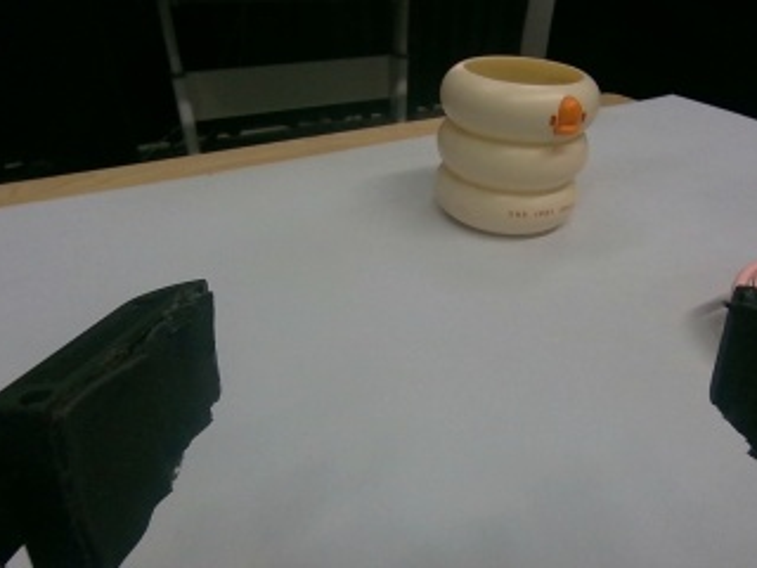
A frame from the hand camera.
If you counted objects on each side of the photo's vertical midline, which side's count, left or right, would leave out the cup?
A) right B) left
B
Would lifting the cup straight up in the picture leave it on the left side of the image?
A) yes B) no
B
